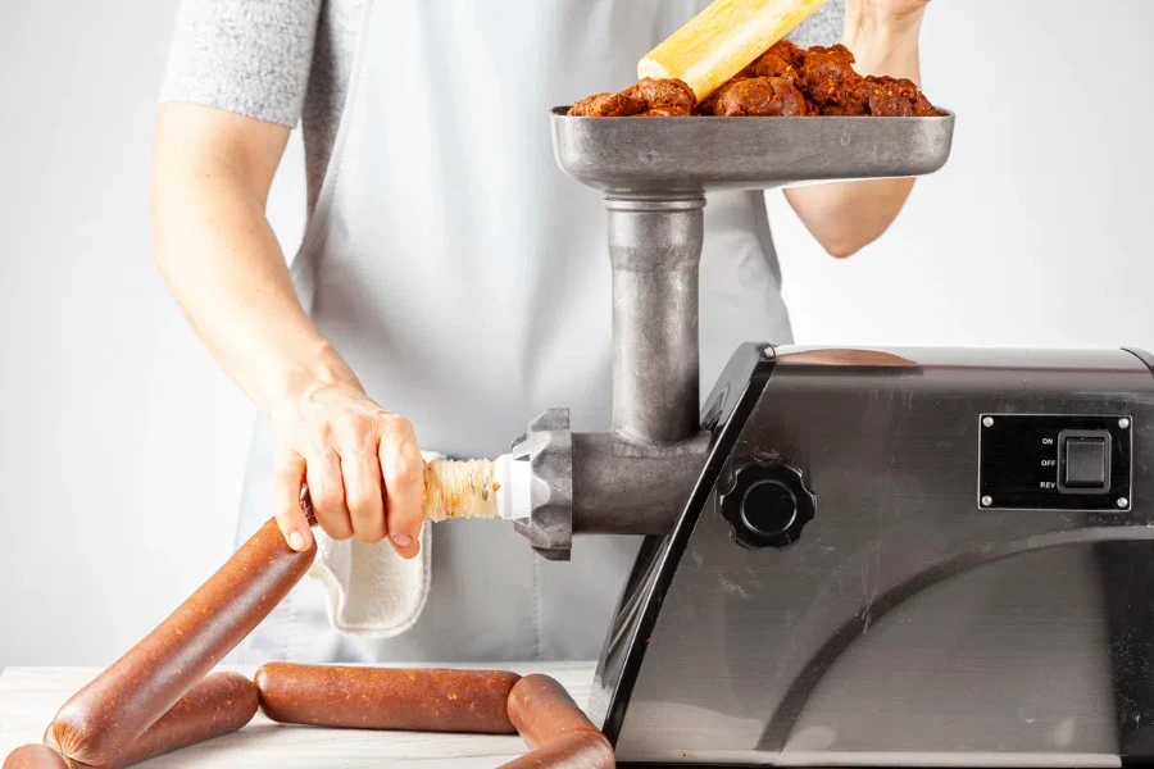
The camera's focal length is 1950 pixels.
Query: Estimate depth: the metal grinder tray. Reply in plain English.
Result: Its depth is about 41.4 inches.
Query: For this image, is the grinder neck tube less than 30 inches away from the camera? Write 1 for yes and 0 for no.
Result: 0
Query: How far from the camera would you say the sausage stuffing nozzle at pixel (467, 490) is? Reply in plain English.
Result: It's roughly 45.4 inches from the lens.
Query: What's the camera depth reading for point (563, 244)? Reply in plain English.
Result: Roughly 57.9 inches.
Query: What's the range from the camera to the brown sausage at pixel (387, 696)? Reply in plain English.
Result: Approximately 47.0 inches.
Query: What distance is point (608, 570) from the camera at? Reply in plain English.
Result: About 58.6 inches from the camera.
